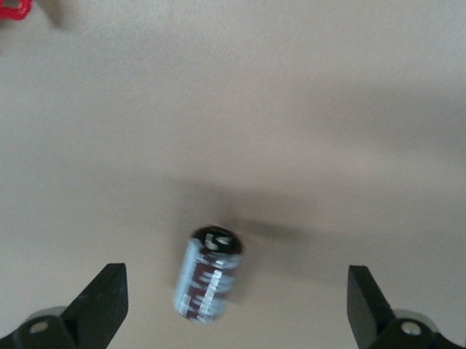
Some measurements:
Q: Okay, and how long is the small dark cylindrical capacitor in metres?
A: 0.054 m.
Q: In the real world, how wide is the small dark cylindrical capacitor in metres?
A: 0.030 m.
